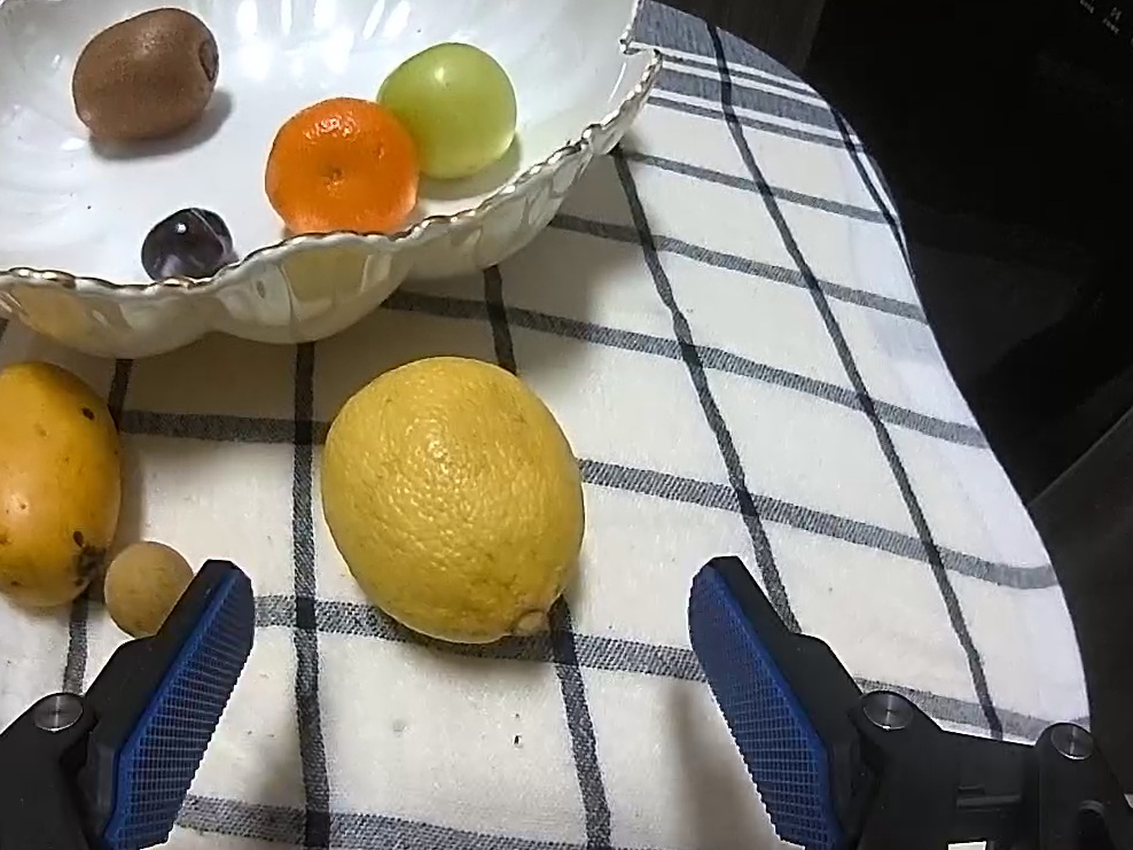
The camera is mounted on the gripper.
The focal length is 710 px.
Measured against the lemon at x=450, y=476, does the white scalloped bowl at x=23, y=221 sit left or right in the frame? left
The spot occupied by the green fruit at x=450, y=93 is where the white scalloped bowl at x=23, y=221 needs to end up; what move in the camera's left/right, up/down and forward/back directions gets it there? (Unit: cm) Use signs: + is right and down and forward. 16.2, -3.2, -1.0
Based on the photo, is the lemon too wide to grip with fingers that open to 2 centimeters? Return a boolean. True
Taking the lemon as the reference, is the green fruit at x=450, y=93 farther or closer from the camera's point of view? farther
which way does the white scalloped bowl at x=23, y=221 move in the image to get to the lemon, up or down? down
